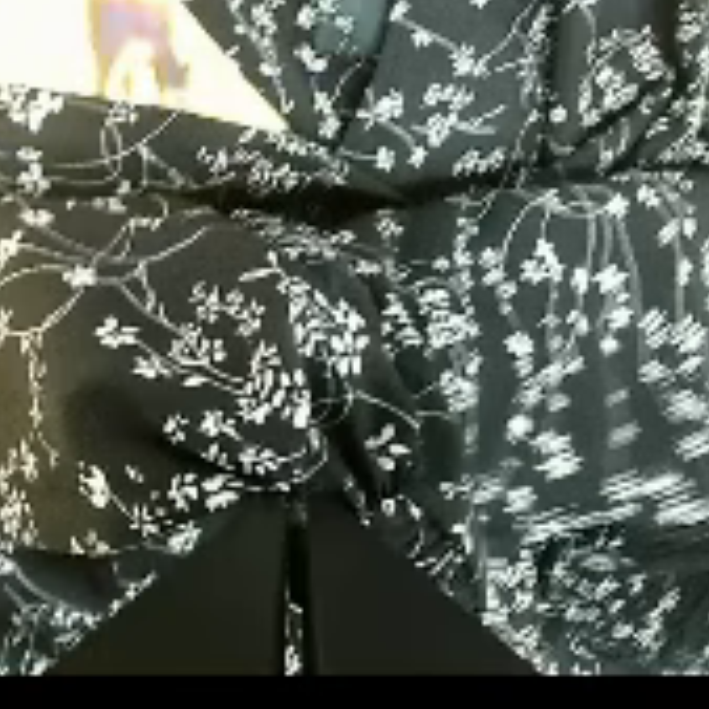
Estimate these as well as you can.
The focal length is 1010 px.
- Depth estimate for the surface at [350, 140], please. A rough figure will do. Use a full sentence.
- The distance between the lens and the surface at [350, 140] is 31 centimeters.
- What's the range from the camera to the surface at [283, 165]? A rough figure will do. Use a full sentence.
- Relative to the camera, the surface at [283, 165] sits at a depth of 29 centimeters.
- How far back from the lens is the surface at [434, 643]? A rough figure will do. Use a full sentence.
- From the viewpoint of this photo, the surface at [434, 643] is 11 centimeters away.
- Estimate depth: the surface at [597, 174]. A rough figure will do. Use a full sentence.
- Looking through the camera, the surface at [597, 174] is about 36 centimeters away.
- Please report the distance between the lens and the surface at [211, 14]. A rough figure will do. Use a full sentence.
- The camera sees the surface at [211, 14] at a depth of 29 centimeters.
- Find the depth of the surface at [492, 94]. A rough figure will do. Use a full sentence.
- In camera coordinates, the surface at [492, 94] has a depth of 34 centimeters.
